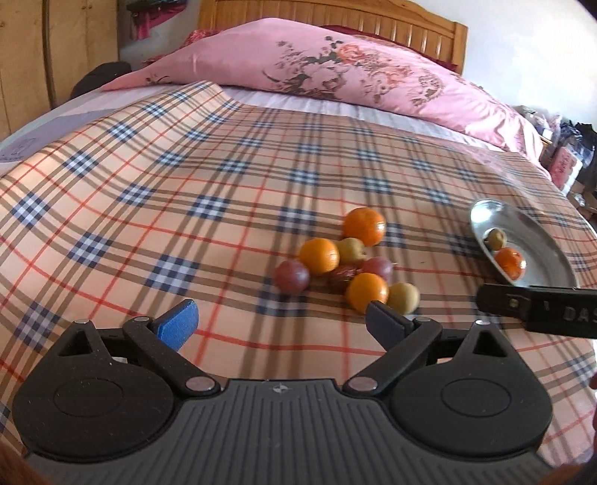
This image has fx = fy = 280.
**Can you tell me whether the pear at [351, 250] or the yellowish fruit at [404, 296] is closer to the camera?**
the yellowish fruit

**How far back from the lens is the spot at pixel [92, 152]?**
30.2 cm

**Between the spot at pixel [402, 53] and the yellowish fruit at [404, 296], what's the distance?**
108.6 cm

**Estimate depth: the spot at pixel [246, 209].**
30.5 cm

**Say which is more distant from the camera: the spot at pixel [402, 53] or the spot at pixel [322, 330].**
the spot at pixel [402, 53]

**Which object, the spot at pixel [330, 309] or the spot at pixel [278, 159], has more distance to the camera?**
the spot at pixel [278, 159]

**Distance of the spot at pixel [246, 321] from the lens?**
20.1 cm

